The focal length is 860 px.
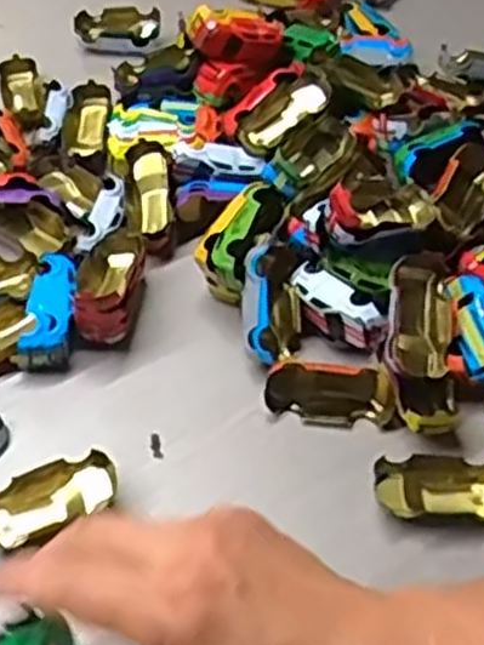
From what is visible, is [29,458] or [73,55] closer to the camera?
[29,458]

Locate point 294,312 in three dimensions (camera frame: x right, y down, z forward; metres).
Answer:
(0.028, -0.006, 0.478)

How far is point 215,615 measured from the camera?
0.924 feet

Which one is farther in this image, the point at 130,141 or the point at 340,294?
the point at 130,141

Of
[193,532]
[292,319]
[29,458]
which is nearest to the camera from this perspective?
[193,532]

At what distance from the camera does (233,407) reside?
458 millimetres

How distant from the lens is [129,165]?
53.2 cm

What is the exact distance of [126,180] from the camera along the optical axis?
0.530 meters

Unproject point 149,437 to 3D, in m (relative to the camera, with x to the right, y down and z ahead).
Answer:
(-0.047, 0.057, 0.445)

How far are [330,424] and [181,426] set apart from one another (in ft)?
0.251

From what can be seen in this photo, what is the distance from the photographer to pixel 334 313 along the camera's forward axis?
1.506ft

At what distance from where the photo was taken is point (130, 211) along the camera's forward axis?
0.521 metres

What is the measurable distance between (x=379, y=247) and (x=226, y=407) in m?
0.125

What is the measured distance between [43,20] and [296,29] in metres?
0.211

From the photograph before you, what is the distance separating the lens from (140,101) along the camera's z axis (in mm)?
589

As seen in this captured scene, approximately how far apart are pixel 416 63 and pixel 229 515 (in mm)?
410

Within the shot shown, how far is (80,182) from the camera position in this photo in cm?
54.7

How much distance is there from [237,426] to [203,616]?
0.573 feet

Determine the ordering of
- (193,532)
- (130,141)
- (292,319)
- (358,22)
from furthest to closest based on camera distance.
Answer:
(358,22)
(130,141)
(292,319)
(193,532)

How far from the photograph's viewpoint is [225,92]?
22.08 inches

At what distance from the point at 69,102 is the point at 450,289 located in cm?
28.1

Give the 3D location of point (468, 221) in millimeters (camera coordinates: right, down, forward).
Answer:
(132, -60, 506)
